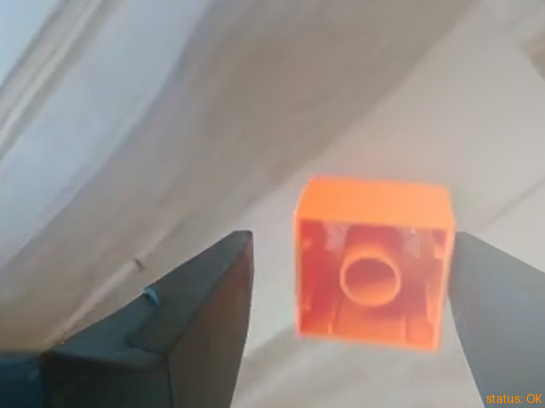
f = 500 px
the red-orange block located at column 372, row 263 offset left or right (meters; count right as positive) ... +0.004
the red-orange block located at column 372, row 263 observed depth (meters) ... 0.111
